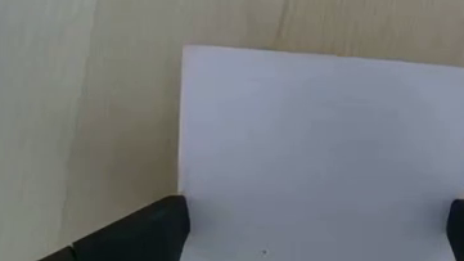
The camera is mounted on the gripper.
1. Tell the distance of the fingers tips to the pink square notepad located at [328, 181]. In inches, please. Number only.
0.5
